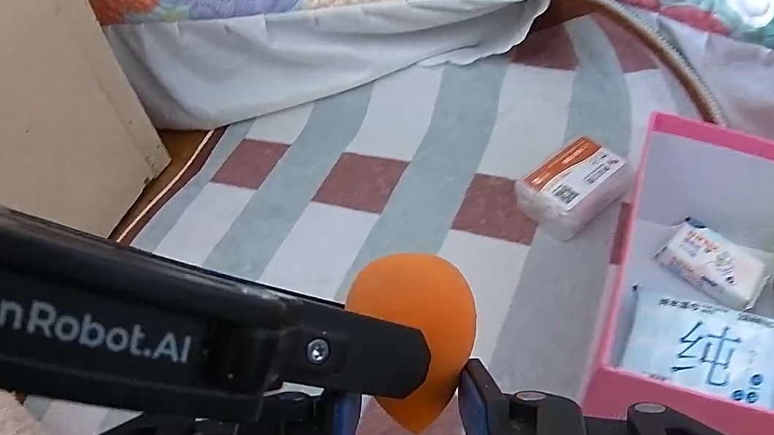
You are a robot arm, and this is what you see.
Prompt: Camera-to-cream board range? (Unit: inches) No need to be exact. If it isn't there, say "N/A".
Response: 14

Prompt: Point to a small orange-and-white packet, then give the depth in inches. If it isn't there, say "N/A".
Response: (572, 186), 16 inches

